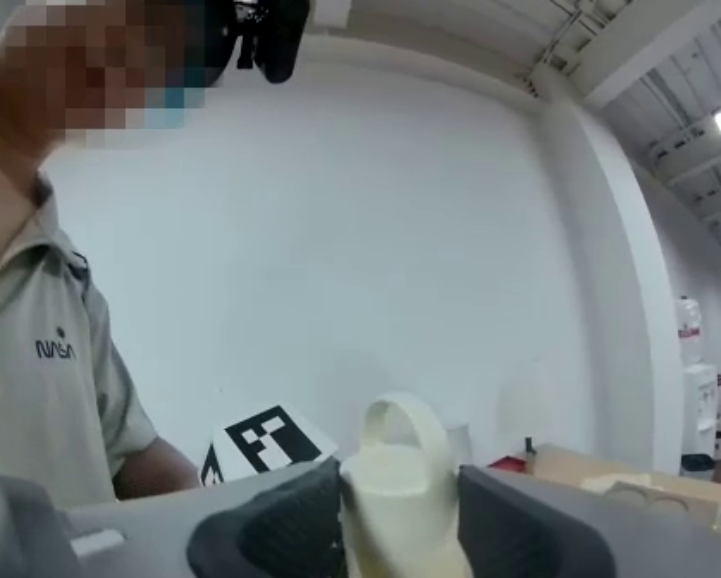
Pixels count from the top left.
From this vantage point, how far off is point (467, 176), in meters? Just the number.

1.02

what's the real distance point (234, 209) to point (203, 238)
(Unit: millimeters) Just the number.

131

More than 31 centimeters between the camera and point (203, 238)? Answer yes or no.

Yes

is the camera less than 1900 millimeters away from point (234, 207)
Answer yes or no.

Yes

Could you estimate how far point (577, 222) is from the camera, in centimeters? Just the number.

109

